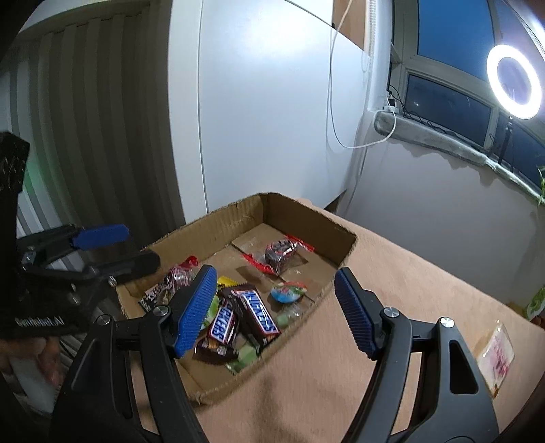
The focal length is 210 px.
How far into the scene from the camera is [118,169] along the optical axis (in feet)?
0.833

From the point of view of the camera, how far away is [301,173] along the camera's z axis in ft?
1.481

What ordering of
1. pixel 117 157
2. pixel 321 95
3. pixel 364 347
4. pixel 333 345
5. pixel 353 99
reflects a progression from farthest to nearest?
pixel 353 99 → pixel 321 95 → pixel 117 157 → pixel 333 345 → pixel 364 347

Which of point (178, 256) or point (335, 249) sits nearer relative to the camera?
point (178, 256)

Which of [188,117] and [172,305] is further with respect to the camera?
[188,117]

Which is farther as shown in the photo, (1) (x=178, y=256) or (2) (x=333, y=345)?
(1) (x=178, y=256)

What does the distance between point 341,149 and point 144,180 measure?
518mm

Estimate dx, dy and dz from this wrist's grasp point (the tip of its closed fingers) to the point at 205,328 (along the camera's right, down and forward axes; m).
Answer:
(-0.067, 0.074, 0.048)

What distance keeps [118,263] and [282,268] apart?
0.196 metres

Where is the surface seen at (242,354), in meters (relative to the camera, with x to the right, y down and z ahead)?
(-0.030, 0.133, 0.168)

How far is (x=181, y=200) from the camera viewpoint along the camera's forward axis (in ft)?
0.753

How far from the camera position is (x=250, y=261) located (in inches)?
10.08

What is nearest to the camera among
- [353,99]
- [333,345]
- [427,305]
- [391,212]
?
[333,345]

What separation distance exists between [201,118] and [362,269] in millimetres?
294

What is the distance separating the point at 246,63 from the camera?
0.712ft

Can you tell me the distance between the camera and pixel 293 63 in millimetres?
277

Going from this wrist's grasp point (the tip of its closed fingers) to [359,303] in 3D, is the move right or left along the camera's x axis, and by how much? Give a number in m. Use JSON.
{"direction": "right", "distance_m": 0.035}

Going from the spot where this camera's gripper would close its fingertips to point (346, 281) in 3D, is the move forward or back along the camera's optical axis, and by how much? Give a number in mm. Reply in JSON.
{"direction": "back", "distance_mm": 33}

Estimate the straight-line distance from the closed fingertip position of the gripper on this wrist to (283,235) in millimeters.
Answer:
200

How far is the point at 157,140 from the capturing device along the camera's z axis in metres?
0.215

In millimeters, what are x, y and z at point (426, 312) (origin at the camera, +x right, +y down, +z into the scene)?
(214, 136, 212)

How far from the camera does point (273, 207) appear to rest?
332 millimetres

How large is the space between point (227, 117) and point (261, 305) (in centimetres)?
22.2

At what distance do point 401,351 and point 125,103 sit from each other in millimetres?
365

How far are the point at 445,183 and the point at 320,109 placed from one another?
494 mm

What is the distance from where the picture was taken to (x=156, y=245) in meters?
0.216

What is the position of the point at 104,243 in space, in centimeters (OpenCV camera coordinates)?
(-15.1, 2.5, 14.1)
